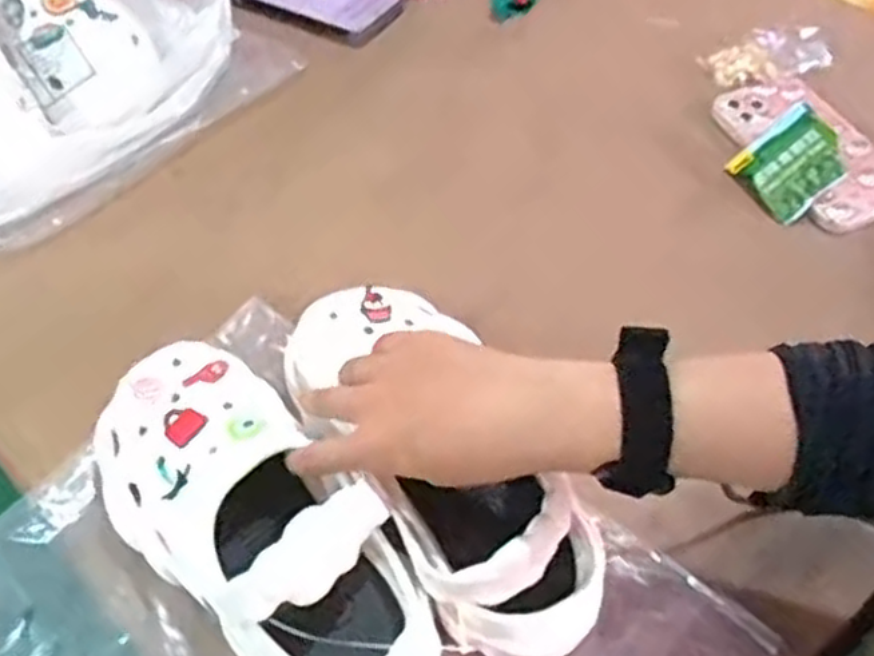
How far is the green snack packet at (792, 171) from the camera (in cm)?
69.3
